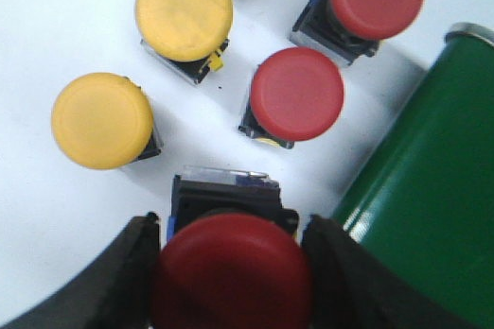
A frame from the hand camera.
Identify the one closer to the camera: the outer yellow button near (x=101, y=113) or the red button near (x=232, y=290). Reply in plain English. From the camera's viewpoint, the closer of the outer yellow button near (x=101, y=113) and the red button near (x=232, y=290) is the red button.
